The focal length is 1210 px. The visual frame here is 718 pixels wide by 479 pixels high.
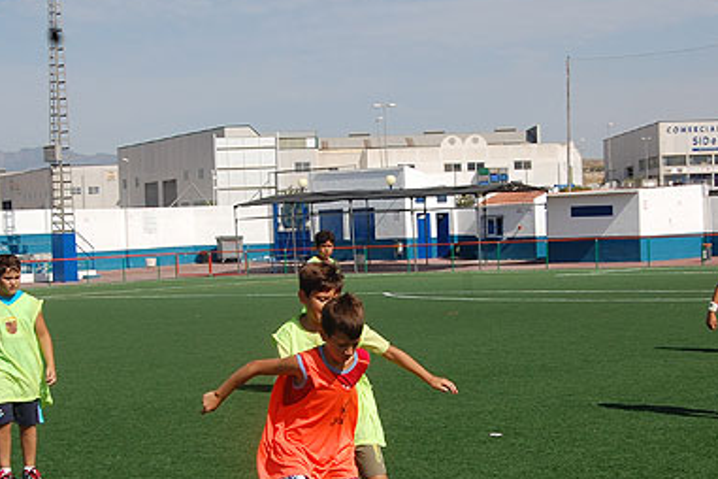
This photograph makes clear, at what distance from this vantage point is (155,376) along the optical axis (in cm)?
1606

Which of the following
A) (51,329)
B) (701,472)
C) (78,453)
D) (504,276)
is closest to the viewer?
(701,472)

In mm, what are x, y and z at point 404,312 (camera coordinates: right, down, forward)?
(1009, 1619, 27009)

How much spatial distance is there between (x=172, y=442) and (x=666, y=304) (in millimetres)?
17296

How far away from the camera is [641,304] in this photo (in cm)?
2642

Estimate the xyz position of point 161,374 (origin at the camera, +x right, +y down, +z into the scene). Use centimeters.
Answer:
(-266, 181, 1625)

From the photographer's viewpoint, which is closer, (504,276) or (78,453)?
(78,453)

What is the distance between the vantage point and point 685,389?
44.3 feet

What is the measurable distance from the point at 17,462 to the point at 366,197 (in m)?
40.7

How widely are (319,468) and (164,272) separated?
53143 mm

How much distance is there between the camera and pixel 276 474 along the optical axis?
237 inches

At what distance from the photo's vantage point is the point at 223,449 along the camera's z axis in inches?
415

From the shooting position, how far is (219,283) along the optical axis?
43072 millimetres

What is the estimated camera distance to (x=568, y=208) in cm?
5394

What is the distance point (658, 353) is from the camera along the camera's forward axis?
1705cm

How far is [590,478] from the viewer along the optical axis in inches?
351

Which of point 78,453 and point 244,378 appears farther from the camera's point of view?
point 78,453

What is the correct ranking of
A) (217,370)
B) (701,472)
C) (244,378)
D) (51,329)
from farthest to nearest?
1. (51,329)
2. (217,370)
3. (701,472)
4. (244,378)

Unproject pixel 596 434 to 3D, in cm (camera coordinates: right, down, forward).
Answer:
(211, 173, 1068)

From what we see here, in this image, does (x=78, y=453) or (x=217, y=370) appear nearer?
(x=78, y=453)

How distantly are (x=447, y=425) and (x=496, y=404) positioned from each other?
4.20 feet

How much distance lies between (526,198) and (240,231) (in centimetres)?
1670

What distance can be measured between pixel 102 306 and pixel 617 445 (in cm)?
2444
